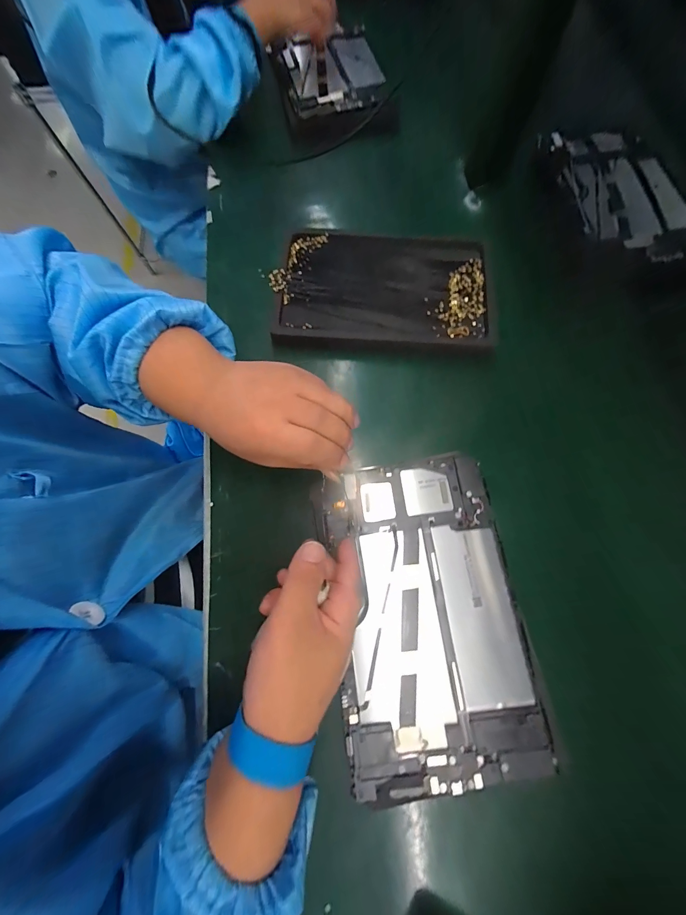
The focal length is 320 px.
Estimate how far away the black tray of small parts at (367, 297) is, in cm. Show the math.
Edge pixels: (268, 284), (489, 299)
Physical size ≈ 26.0 cm
Apparent size = √((489 - 268)² + (299 - 284)²) = 222 px
Depth = focal length × physical size / apparent size = 320 × 26.0 / 222 = 37.5 cm
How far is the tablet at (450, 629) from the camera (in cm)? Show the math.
Edge pixels: (401, 468), (459, 796)
Physical size ≈ 27.3 cm
Apparent size = √((459 - 401)² + (796 - 468)²) = 333 px
Depth = focal length × physical size / apparent size = 320 × 27.3 / 333 = 26.2 cm
